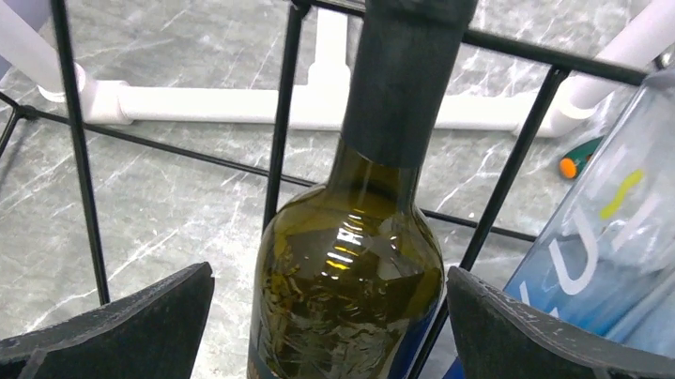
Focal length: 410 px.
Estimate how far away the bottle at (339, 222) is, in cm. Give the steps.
Real size ≈ 5.6 cm
Endpoints: (276, 215), (432, 233)
Size in the image = √((432 - 276)² + (233 - 215)²) = 157 px
Depth = focal length · real size / size in the image = 410 · 5.6 / 157 = 14.6 cm
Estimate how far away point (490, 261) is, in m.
0.32
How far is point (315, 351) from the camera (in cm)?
14.3
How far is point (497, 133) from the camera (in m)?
0.34
